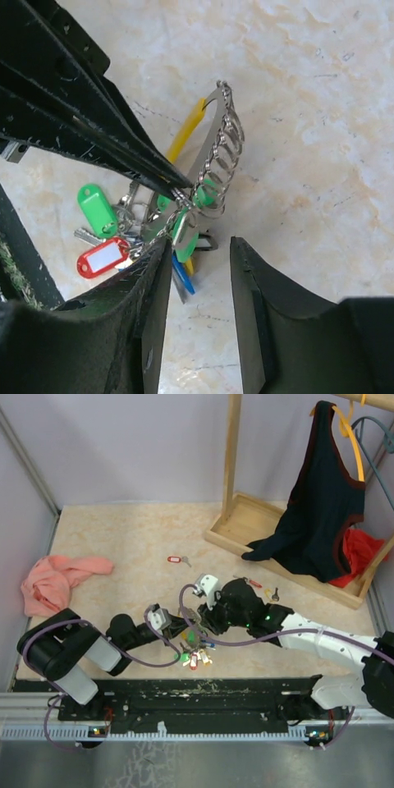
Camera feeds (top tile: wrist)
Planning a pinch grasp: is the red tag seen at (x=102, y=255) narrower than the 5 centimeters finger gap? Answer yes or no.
yes

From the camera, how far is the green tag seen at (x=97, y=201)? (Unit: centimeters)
about 26.7 centimeters

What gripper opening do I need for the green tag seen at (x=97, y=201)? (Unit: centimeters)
about 2.2 centimeters

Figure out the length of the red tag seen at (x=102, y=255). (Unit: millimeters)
about 49 millimeters

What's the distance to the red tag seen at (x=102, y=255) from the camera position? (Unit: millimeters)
about 264 millimeters

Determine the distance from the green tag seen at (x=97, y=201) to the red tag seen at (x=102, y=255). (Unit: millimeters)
about 45 millimeters

